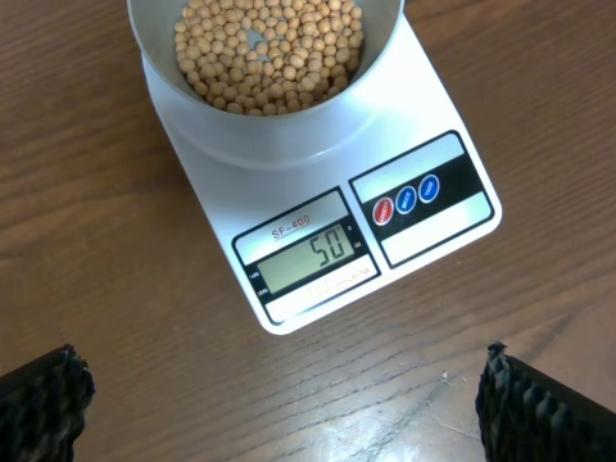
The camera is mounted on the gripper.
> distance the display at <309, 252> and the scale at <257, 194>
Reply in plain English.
Measured point to point, the display at <309, 252> and the scale at <257, 194> are 4.3 cm apart.
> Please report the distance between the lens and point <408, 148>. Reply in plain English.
The camera sees point <408, 148> at a depth of 23.5 cm.
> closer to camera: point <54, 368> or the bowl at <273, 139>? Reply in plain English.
Depth-wise, of point <54, 368> and the bowl at <273, 139>, the nearer is point <54, 368>.
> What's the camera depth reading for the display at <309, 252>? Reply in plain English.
From the lens, the display at <309, 252> is about 23.2 cm away.
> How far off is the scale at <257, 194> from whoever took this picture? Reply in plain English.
In camera coordinates, the scale at <257, 194> has a depth of 22.9 cm.
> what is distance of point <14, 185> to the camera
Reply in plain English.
The distance from the camera to point <14, 185> is 24.9 cm.
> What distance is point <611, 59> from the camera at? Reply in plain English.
Point <611, 59> sits 26.3 cm from the camera.
